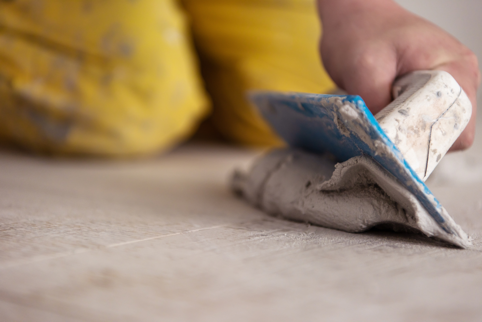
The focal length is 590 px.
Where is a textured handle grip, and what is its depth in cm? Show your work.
Position in the image: (425, 118)
Endpoints: (412, 169), (436, 70)
Span in pixels = √((436 − 412)² + (169 − 70)²) = 102 px
Physical span ≈ 6.2 cm
Depth = focal length × physical span / span in pixels = 590 × 6.2 / 102 = 35.9 cm
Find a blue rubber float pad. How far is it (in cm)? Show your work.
Position in the image: (341, 136)
Endpoints: (250, 92), (457, 234)
Span in pixels = √((457 − 250)² + (234 − 92)²) = 251 px
Physical span ≈ 15.4 cm
Depth = focal length × physical span / span in pixels = 590 × 15.4 / 251 = 36.2 cm
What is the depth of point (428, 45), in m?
0.423
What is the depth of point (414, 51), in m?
0.421
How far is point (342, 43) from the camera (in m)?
0.449
